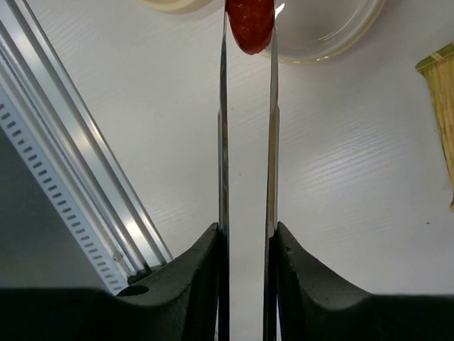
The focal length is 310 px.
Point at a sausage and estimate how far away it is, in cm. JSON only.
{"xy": [249, 9], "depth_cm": 17.0}
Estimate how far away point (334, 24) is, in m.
0.239
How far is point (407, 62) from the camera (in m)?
0.248
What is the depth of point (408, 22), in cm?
23.8
